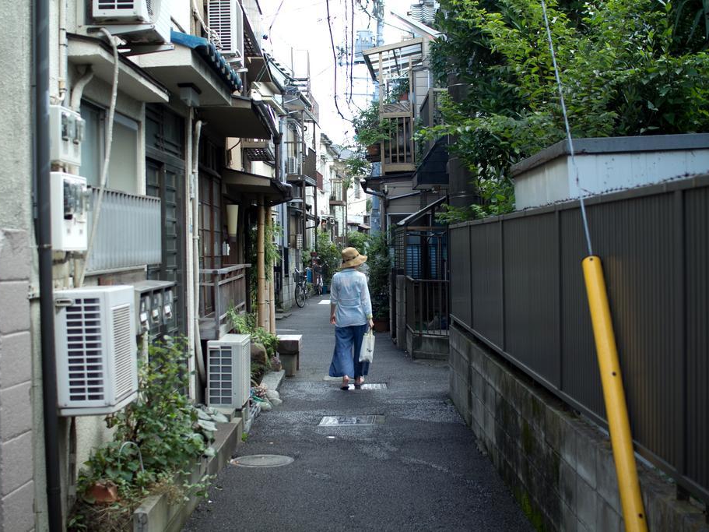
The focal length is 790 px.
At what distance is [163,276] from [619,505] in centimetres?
522

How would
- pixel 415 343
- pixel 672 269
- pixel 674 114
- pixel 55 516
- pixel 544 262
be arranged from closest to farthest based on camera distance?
pixel 672 269, pixel 55 516, pixel 544 262, pixel 674 114, pixel 415 343

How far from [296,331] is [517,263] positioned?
51.2 ft

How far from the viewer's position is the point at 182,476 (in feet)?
18.3

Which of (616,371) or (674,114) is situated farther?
(674,114)

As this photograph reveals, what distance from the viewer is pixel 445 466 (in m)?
7.20

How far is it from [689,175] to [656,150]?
2.02 meters

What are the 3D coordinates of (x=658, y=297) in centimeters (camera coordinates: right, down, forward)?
(129, 14, 336)

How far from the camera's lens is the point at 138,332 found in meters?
5.42

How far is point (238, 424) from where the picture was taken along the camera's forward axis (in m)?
8.05

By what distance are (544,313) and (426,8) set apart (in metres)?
21.9

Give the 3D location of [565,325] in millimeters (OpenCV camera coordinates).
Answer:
(1298, 369, 4872)

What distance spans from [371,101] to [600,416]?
2453 centimetres

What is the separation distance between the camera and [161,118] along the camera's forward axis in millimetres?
7792

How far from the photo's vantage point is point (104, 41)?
5109mm

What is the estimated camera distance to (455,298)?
10.3m

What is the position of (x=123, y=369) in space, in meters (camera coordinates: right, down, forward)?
(-1.34, 0.60, 4.59)

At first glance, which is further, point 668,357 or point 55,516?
point 55,516

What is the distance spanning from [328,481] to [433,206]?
12.5m

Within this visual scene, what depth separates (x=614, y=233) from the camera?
13.0ft

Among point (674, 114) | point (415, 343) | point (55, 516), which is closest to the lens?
point (55, 516)

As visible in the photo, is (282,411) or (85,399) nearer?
(85,399)

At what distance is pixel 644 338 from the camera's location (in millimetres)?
3549
